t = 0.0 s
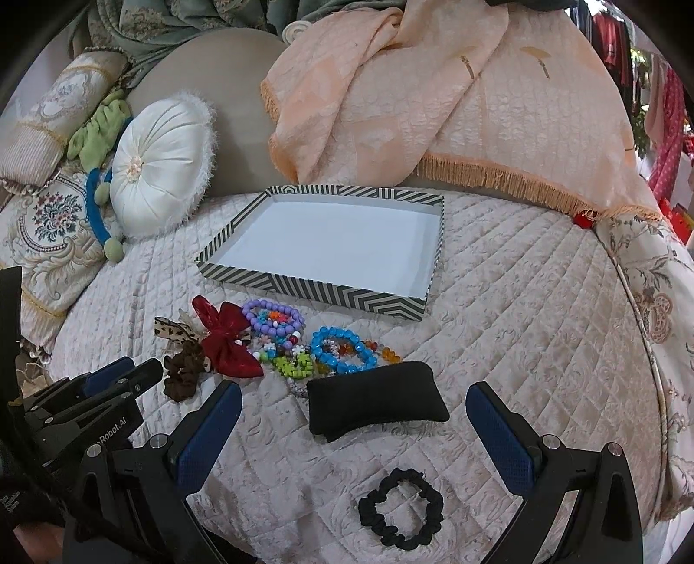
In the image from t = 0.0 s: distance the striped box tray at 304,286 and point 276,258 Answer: around 108 mm
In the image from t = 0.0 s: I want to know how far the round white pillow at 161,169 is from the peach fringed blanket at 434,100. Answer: around 569 mm
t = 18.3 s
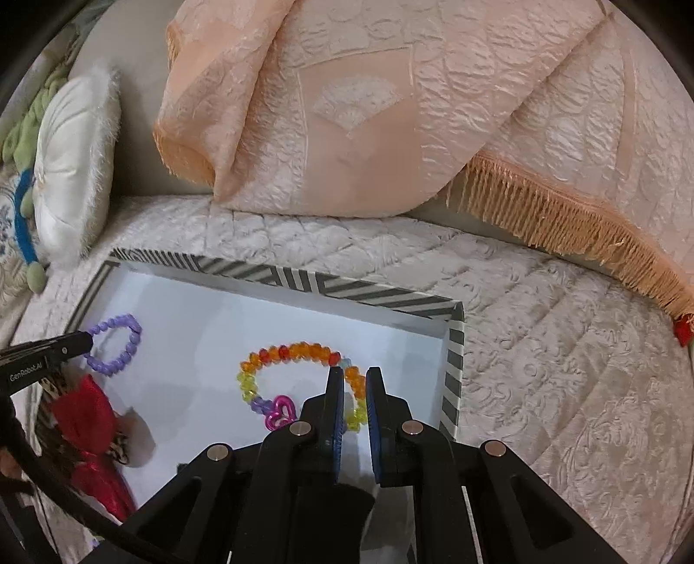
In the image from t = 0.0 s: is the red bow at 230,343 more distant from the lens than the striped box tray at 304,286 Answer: no
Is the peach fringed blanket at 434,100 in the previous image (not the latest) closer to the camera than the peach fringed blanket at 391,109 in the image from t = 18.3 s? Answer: no
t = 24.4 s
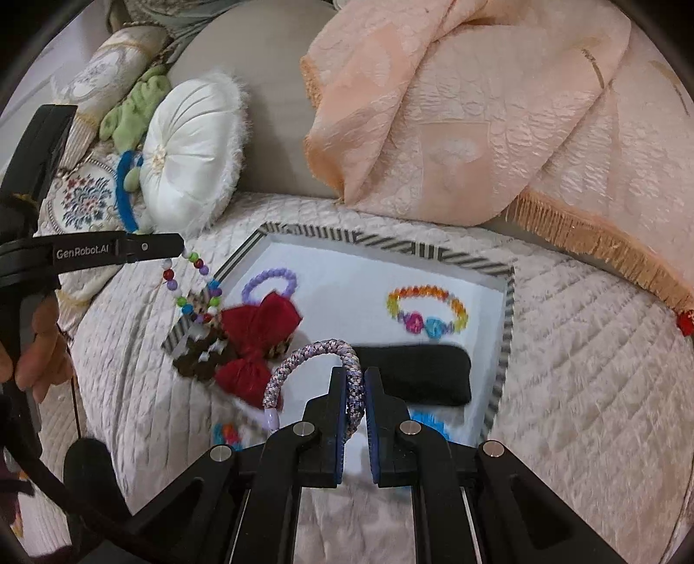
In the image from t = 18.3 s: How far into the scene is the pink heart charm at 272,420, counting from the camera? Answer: around 137 mm
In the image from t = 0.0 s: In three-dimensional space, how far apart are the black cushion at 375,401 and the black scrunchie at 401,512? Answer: around 95 mm
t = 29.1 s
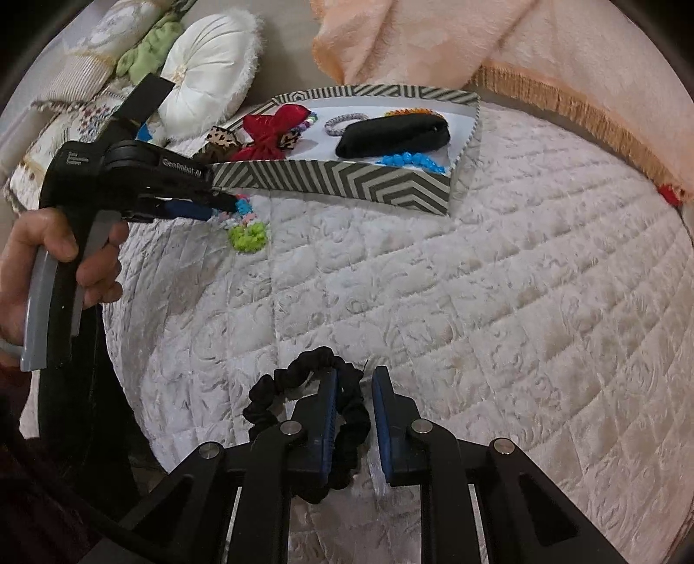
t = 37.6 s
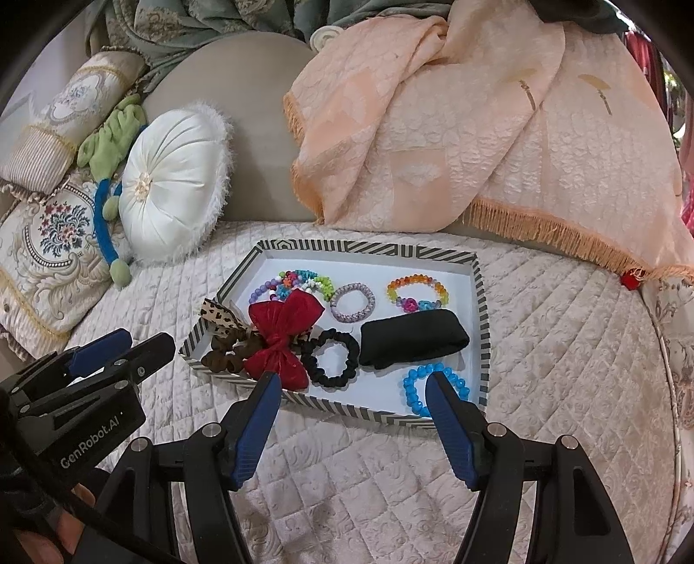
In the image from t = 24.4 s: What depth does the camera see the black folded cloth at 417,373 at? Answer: around 190 mm
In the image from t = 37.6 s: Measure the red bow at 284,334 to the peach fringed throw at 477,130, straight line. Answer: around 373 mm
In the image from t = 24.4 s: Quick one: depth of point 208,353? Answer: around 242 mm
